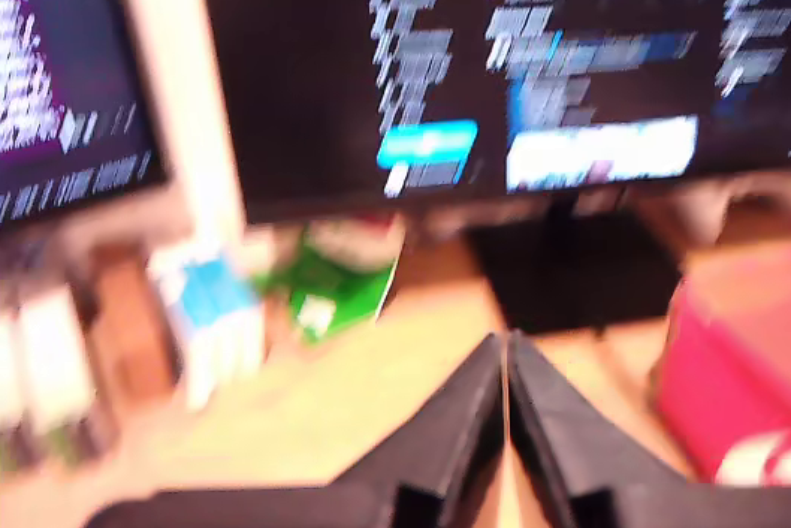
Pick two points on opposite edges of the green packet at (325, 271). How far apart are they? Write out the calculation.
True span ≈ 9.5 cm
Endpoints: (299, 244), (373, 320)
Span in pixels = sqrt((373 - 299)^2 + (320 - 244)^2) = 106 px
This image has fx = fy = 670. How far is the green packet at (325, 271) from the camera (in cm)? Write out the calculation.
Distance = focal length * true span / span in pixels = 670 * 9.5 / 106 = 60.0 cm
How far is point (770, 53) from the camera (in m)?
0.51
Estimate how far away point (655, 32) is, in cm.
48.2
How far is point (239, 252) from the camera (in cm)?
56.6
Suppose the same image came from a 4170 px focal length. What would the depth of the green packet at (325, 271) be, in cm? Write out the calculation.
Distance = focal length * true span / span in pixels = 4170 * 9.5 / 106 = 373.7 cm
